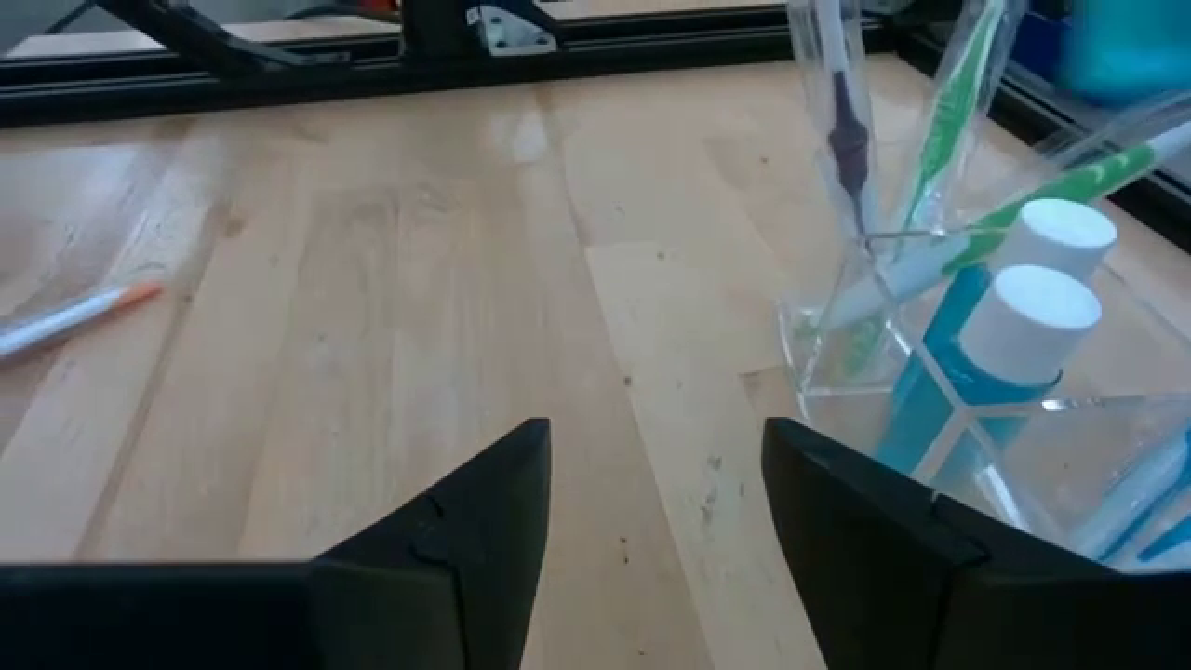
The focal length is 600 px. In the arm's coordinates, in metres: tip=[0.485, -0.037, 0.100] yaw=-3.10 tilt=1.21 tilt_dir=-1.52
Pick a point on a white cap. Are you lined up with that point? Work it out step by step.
White cap: pixel (1035, 313)
Spot straight below the gripper: (644, 653)
Gap right in the picture ~ 0.088 m
Gap up in the picture ~ 0.034 m
Picture right, in the arm's axes = (cos(yaw), sin(yaw)) = (cos(-3.10), sin(-3.10)) = (-0.999, -0.042)
Picture up, in the arm's axes = (-sin(yaw), cos(yaw)) = (0.042, -0.999)
Move = gap right * picture right + gap up * picture up = 0.088 * (-0.999, -0.042) + 0.034 * (0.042, -0.999) = (-0.086, -0.038) m
New position = tip + move = (0.485, -0.037) + (-0.086, -0.038) = (0.399, -0.075) m
Distance to move = sqrt((-0.086)**2 + (-0.038)**2) = 0.094 m
Lined up (within 0.02 m)? 0.094 >= 0.02, so no
